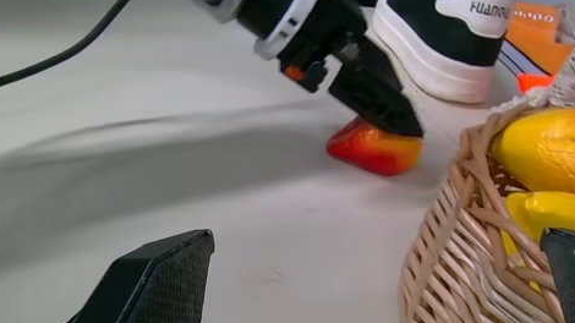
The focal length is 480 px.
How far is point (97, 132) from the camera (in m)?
0.33
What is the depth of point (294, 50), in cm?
29.6
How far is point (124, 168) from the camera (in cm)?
30.6
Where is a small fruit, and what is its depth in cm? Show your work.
Location: (361, 144)
Endpoints: (335, 134), (416, 162)
Size in the image = √((416 - 335)² + (162 - 134)²) = 86 px
Actual size ≈ 6.5 cm
Depth = focal length × actual size / size in the image = 480 × 6.5 / 86 = 36.3 cm
